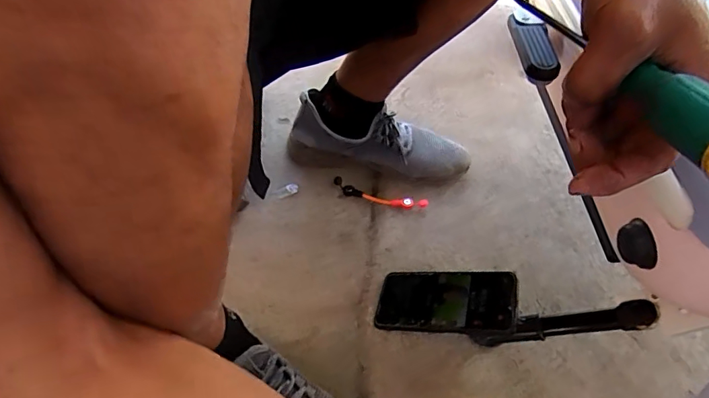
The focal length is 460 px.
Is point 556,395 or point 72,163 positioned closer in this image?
point 72,163

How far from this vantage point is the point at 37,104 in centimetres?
14.6

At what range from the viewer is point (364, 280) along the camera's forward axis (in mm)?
602

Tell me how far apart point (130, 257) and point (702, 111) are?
25.0 cm

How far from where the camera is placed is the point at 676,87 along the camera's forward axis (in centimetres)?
20.6

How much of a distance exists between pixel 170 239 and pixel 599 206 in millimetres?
427

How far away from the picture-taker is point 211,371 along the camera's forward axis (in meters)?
0.27

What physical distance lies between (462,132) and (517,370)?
0.39m

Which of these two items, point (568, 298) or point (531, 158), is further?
point (531, 158)

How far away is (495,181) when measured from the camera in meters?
0.71

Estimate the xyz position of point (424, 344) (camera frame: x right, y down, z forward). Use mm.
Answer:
(82, 170, 544)

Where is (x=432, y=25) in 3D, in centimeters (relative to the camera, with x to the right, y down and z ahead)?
(8.0, -17.6, 46.8)

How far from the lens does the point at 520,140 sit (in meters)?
0.78

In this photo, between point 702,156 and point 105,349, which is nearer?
point 702,156

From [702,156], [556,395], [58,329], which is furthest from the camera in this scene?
[556,395]

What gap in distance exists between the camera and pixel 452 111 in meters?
0.80

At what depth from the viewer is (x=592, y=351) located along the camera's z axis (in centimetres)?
54.7

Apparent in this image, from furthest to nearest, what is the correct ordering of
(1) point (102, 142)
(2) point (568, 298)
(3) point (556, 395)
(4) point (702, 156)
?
(2) point (568, 298) → (3) point (556, 395) → (4) point (702, 156) → (1) point (102, 142)

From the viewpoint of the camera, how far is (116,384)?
230 mm

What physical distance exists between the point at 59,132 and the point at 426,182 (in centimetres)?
56.7

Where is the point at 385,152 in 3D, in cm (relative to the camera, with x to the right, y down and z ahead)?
(4.5, -6.6, 66.2)

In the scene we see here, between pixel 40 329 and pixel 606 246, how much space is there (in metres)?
0.48

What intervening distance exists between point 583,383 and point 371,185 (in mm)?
371
